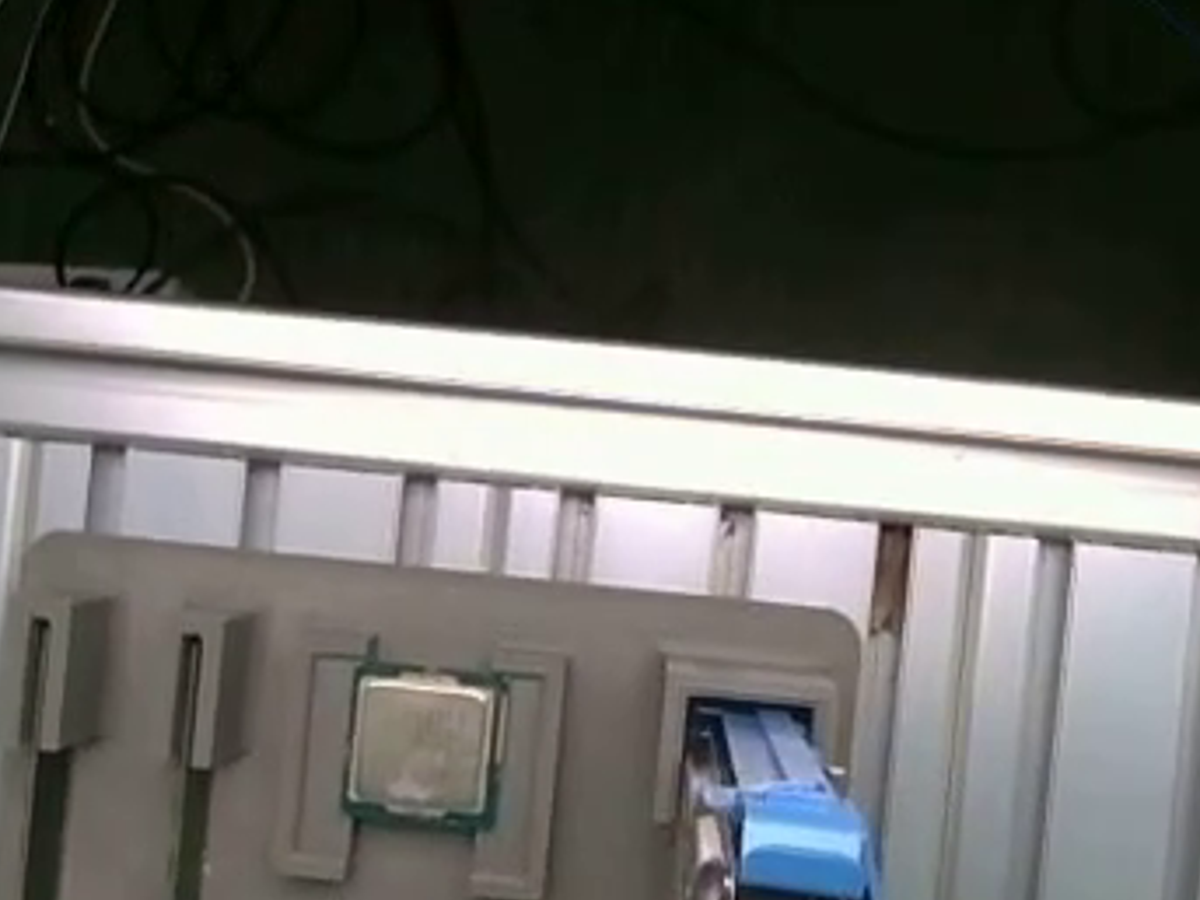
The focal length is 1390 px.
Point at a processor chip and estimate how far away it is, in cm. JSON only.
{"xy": [421, 754], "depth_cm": 32.5}
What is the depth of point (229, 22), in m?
1.180
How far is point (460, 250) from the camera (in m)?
1.171
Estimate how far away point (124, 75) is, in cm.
118.7
